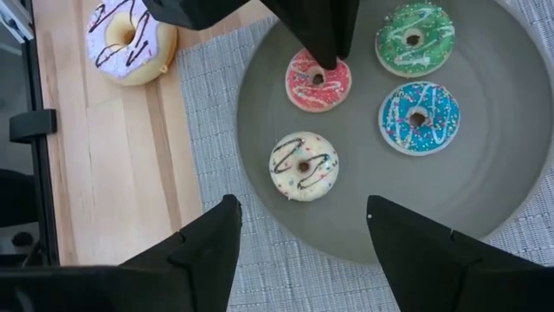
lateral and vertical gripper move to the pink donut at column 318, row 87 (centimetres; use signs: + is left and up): [-1.8, 3.3]
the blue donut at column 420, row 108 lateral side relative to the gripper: right
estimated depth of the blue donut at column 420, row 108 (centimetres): 18.4
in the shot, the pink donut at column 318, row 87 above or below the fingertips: above
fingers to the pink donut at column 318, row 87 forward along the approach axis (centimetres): 10.9
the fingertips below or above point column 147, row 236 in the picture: above
